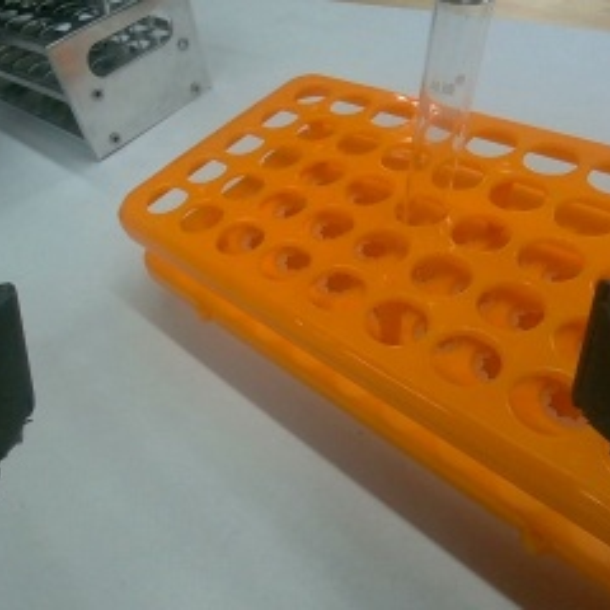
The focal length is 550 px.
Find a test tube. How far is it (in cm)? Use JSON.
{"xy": [468, 36], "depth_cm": 14.1}
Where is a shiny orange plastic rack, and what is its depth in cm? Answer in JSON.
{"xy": [413, 298], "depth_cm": 16.3}
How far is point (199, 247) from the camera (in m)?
0.200
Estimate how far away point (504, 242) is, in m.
0.174
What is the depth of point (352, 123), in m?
0.232
